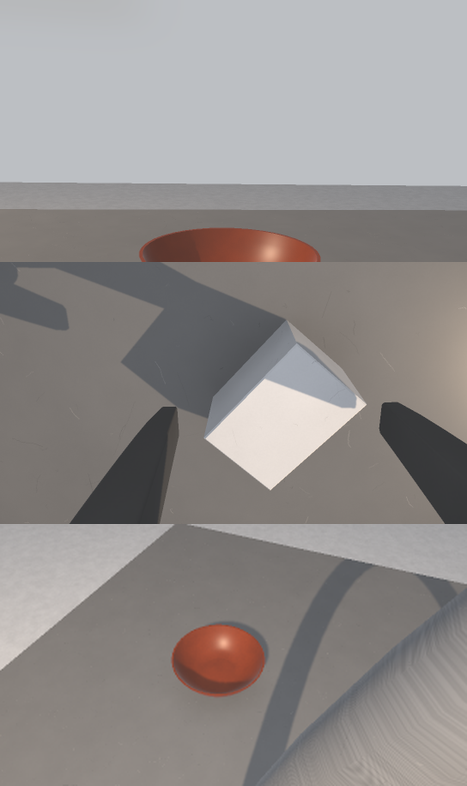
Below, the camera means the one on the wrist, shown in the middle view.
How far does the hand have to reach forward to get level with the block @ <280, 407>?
13 millimeters
